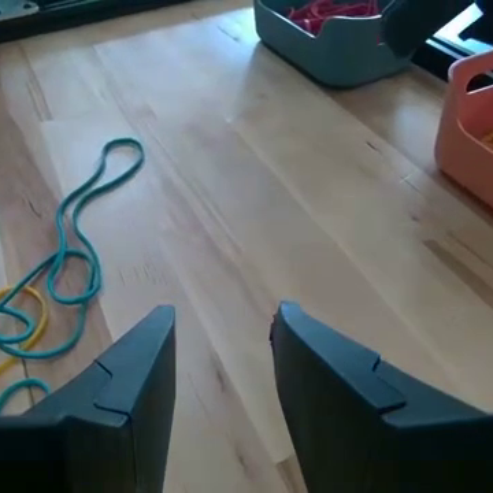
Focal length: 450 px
If you counted objects on each side of the photo's vertical midline, which side's count, left or right, would include the teal basket at (345,56)?
Answer:
right
To protect a centred gripper from the teal basket at (345,56), on which side should a bumper pad go, right or left?
Answer:
right
